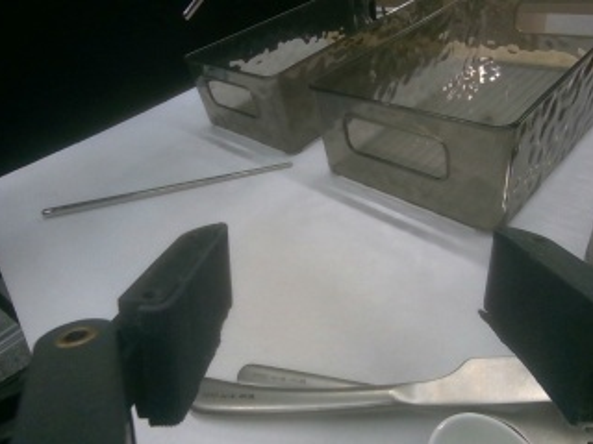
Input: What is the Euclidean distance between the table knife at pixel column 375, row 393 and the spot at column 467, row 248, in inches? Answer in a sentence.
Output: The segment joining the table knife at pixel column 375, row 393 and the spot at column 467, row 248 has a length of 4.4 in.
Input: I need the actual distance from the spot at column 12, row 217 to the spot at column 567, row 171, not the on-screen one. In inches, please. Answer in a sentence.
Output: The estimated distance from the spot at column 567, row 171 to the spot at column 12, row 217 is 19.3 in.
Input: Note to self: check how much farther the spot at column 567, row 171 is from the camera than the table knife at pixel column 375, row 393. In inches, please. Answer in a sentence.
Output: From the camera, the spot at column 567, row 171 is more distant than the table knife at pixel column 375, row 393 by 3.6 in.
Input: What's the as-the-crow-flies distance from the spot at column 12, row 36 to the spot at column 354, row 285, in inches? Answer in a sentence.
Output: From the spot at column 12, row 36 to the spot at column 354, row 285 it is 33.0 in.
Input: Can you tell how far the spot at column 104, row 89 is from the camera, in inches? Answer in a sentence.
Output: By my estimate, the spot at column 104, row 89 is 34.4 in from the camera.
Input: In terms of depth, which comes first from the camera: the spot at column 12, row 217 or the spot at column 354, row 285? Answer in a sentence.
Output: The spot at column 12, row 217 and the spot at column 354, row 285 differ in depth, and the closer of them is the spot at column 354, row 285.
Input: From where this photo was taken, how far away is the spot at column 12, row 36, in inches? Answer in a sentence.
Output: The camera is separated from the spot at column 12, row 36 by 29.8 in.
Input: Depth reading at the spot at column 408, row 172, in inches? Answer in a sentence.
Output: The range from the camera to the spot at column 408, row 172 is 10.5 in.
